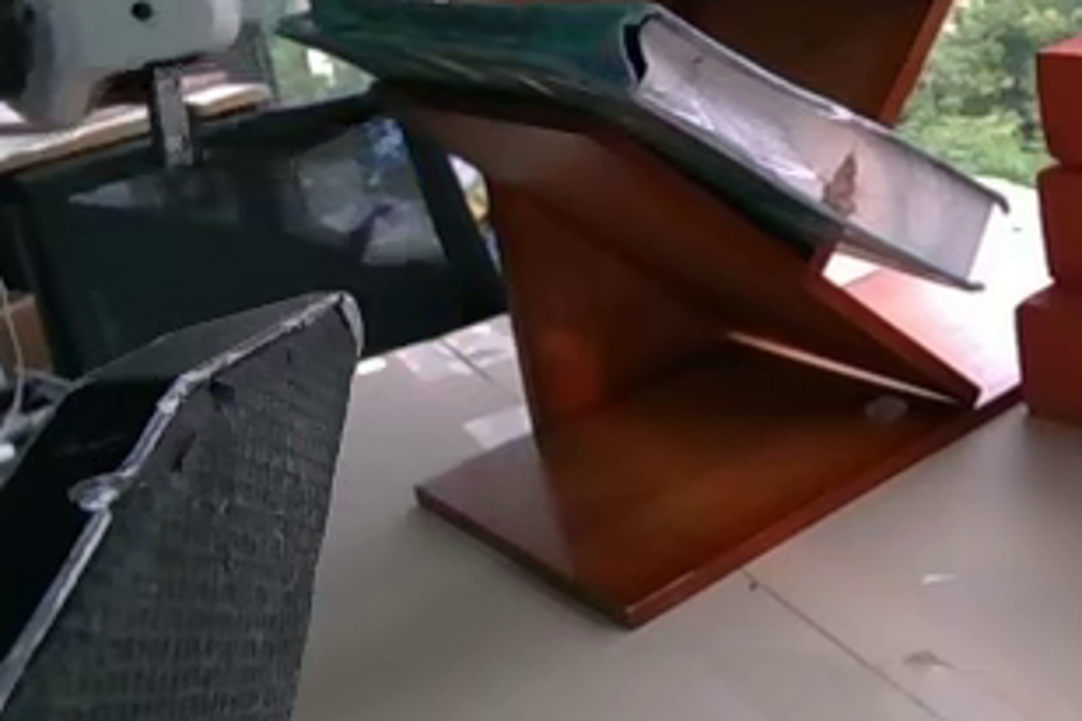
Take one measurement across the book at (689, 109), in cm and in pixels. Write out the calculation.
True size ≈ 19.6 cm
Opposite edges: (412, 0), (985, 227)
Size in the image = √((985 - 412)² + (227 - 0)²) = 616 px
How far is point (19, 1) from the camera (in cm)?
39.5
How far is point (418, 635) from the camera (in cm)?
49.4
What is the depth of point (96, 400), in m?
0.07
